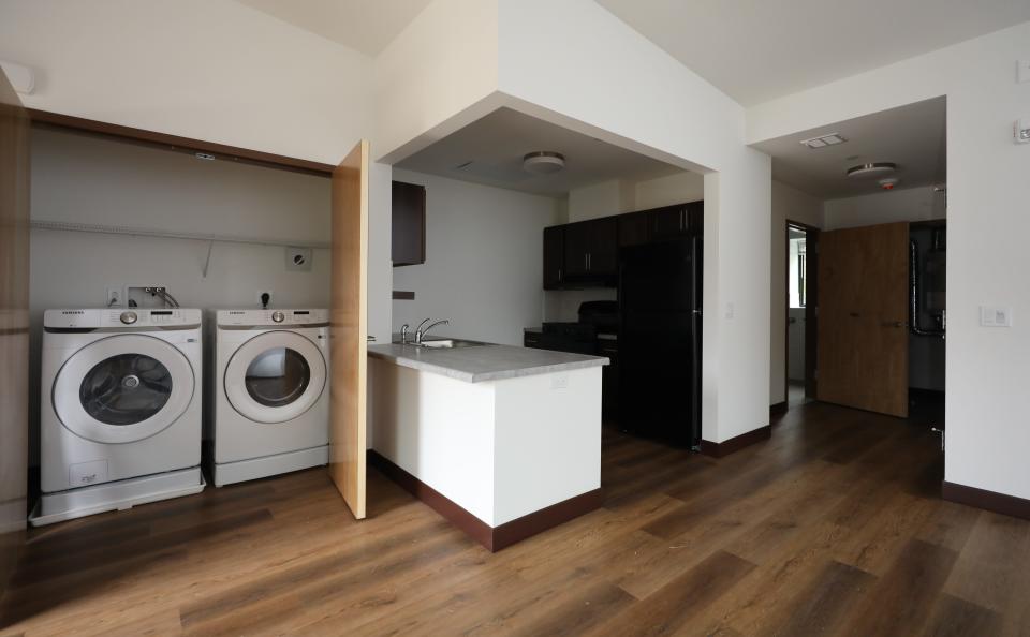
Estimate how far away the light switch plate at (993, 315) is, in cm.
267.4
